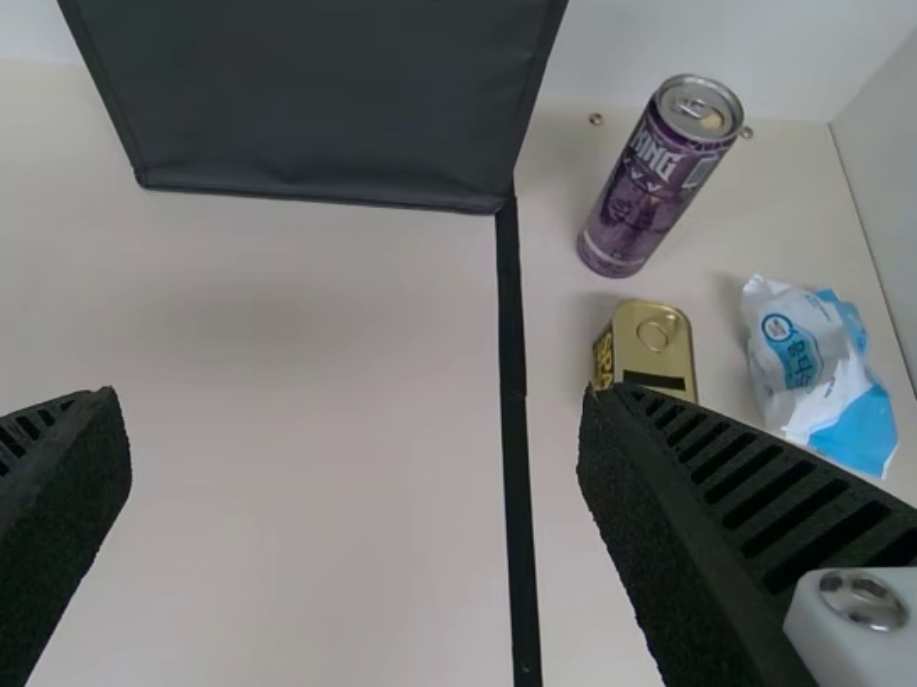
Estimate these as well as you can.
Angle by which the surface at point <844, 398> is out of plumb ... 40°
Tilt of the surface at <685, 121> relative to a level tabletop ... 2°
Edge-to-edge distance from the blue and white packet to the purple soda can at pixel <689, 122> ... 7.1cm
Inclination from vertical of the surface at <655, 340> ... 88°
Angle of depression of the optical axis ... 62°
